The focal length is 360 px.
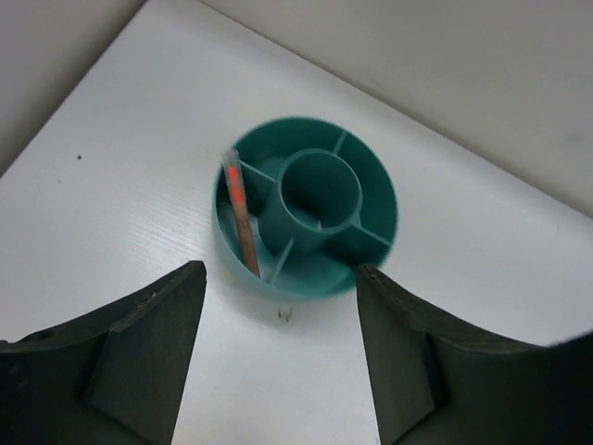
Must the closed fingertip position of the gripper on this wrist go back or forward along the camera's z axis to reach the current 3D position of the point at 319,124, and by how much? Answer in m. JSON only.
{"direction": "forward", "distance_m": 0.149}

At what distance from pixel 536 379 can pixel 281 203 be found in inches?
8.18

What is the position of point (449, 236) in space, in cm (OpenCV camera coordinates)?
(17.9, 1.0, 41.2)

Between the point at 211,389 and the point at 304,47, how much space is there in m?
0.374

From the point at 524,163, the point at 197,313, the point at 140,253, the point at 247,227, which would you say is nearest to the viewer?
the point at 197,313

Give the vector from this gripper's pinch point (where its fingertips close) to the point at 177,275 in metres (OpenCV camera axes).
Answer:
(-0.034, -0.001, -0.025)

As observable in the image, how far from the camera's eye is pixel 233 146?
275mm

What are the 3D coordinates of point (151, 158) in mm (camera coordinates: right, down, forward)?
(-139, -68, 353)

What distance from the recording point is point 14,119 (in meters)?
0.327

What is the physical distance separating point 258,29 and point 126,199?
0.822 ft

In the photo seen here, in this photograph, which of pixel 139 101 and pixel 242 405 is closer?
pixel 242 405

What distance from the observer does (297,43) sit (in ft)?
1.365

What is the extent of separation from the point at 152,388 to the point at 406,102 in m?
0.423

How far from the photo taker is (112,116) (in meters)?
0.356

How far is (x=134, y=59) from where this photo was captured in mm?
378

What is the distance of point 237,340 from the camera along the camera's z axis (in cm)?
32.6

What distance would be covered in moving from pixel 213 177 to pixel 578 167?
16.35 inches

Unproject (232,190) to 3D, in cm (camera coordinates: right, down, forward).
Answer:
(-4.4, -2.7, 26.3)

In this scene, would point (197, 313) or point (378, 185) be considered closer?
point (197, 313)

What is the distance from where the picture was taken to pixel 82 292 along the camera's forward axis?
0.306 meters

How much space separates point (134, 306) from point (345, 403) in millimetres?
291

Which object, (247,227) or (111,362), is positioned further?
(247,227)

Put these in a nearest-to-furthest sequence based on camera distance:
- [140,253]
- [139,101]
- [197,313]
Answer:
[197,313] → [140,253] → [139,101]

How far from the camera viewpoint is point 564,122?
1.221 ft

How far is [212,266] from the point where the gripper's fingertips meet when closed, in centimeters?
20.2

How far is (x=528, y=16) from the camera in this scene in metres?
0.300

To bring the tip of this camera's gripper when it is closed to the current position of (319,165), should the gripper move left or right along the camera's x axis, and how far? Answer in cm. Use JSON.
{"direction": "right", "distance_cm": 2.5}
